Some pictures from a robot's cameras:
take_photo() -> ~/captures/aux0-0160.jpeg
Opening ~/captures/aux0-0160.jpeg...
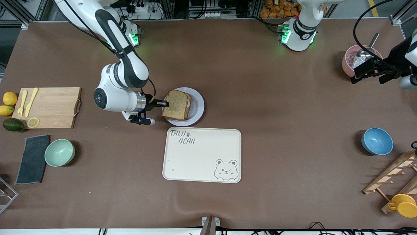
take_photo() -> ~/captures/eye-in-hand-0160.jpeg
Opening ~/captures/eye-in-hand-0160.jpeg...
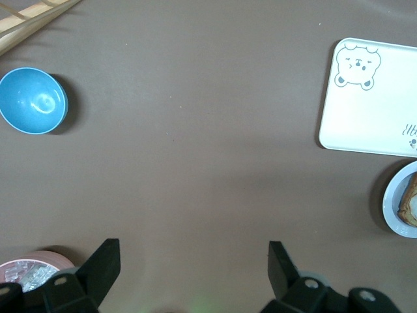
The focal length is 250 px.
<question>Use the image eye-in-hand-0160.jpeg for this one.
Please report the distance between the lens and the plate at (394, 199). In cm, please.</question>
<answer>67.1</answer>
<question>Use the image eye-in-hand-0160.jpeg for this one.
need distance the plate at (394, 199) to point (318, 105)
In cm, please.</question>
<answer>33.2</answer>
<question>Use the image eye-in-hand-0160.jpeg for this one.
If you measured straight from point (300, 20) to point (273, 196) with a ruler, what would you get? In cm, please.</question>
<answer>42.8</answer>
